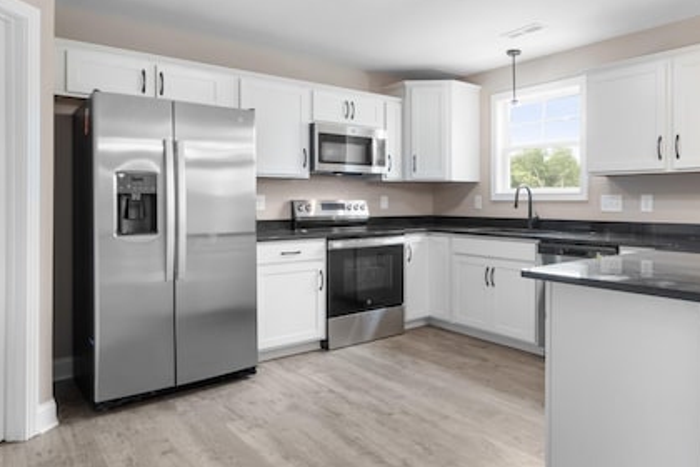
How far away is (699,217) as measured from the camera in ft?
10.1

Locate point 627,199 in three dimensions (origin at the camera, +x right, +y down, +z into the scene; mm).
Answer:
(2029, -249, 3483)

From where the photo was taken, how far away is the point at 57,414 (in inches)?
114

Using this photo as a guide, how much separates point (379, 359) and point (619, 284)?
2.38 meters

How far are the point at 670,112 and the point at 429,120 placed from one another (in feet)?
6.71

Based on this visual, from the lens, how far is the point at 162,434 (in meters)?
2.62

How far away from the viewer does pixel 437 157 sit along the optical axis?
14.6 ft

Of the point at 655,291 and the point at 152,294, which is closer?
the point at 655,291

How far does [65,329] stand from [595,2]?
3.91 meters

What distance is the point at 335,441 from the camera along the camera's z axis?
2425 millimetres

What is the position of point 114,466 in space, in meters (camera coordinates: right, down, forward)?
(-0.96, 0.97, 2.32)

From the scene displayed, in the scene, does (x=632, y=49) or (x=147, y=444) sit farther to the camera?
(x=632, y=49)

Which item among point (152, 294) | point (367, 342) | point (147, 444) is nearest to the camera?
point (147, 444)

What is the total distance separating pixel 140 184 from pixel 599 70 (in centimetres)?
297

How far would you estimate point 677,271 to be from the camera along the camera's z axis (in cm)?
162

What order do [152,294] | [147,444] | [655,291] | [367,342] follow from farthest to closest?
[367,342]
[152,294]
[147,444]
[655,291]

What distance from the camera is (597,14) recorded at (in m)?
3.06

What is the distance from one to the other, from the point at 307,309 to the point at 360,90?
2.05 m

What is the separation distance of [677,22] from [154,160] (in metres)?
3.43

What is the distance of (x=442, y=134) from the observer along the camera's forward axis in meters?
4.42

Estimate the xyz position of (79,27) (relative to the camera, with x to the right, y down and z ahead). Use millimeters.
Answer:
(-1702, -1321, 3445)

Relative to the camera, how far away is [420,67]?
449 cm
